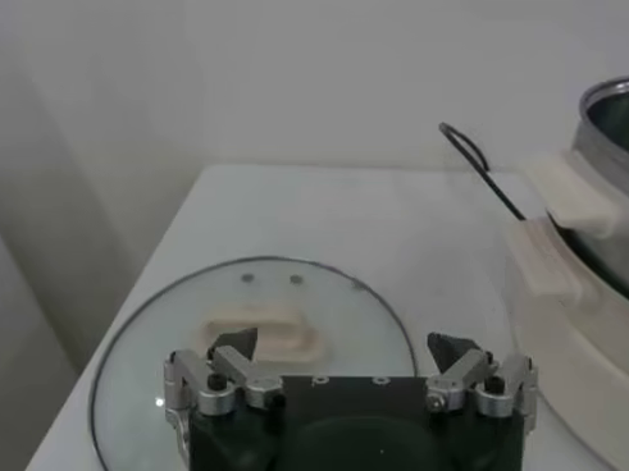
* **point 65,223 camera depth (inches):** 29.8
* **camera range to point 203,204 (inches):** 22.8
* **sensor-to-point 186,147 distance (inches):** 26.0
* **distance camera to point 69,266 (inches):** 32.3
